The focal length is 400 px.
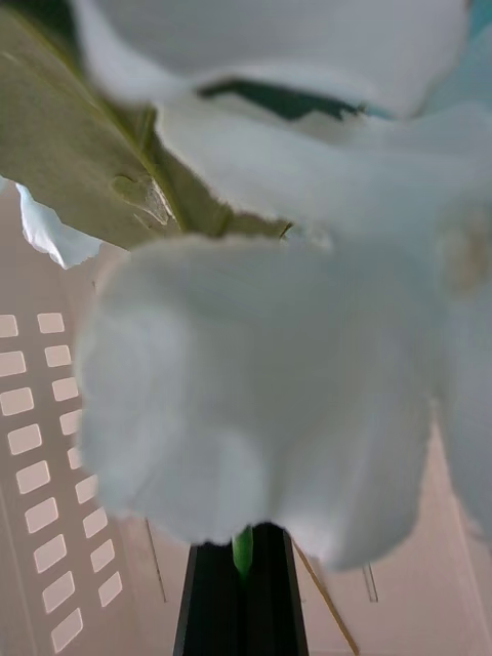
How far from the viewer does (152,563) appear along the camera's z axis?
0.306 metres

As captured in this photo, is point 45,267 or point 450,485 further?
point 45,267

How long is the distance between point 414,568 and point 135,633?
217 mm

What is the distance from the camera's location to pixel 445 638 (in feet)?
0.789

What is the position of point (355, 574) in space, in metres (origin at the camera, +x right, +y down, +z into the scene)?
(0.072, 0.159, 0.257)

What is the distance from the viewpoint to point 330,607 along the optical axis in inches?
10.24

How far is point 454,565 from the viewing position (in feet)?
0.780

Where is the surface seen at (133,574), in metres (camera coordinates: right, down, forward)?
(-0.086, 0.192, 0.310)

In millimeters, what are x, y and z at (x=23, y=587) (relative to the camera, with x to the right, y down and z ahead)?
(-135, 160, 244)

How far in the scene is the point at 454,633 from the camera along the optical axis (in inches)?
9.39

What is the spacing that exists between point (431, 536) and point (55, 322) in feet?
0.963

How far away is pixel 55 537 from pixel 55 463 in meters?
0.048

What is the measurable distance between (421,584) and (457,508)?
71mm

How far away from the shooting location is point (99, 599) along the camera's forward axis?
29.0 centimetres

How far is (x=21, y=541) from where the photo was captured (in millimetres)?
247

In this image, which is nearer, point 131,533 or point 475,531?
point 475,531

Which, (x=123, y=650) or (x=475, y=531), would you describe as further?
(x=123, y=650)

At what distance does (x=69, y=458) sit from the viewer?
0.288 metres

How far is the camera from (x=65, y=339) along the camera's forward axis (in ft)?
1.006

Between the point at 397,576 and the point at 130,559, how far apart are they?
0.195 meters

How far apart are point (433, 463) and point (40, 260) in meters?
0.299
